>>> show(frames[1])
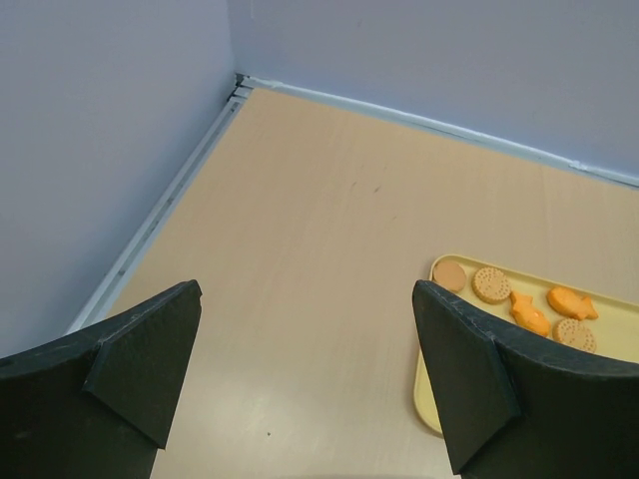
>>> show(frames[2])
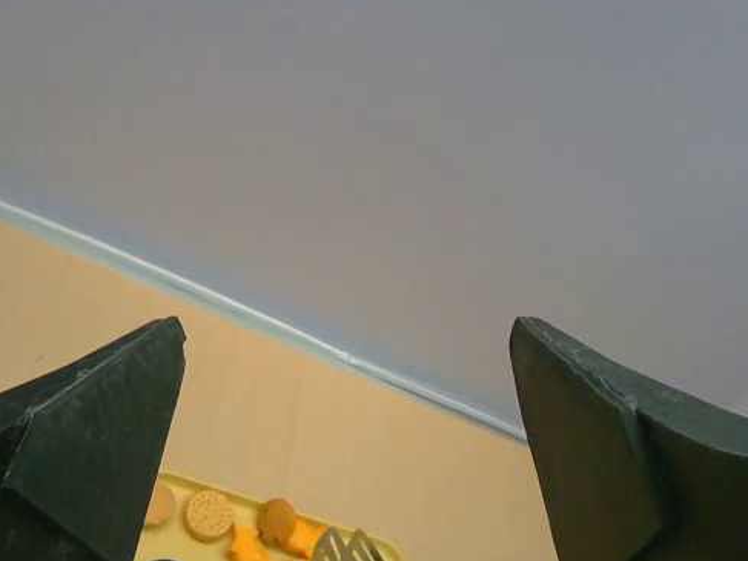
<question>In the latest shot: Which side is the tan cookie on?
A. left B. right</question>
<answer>A</answer>
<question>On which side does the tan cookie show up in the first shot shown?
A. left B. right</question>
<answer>B</answer>
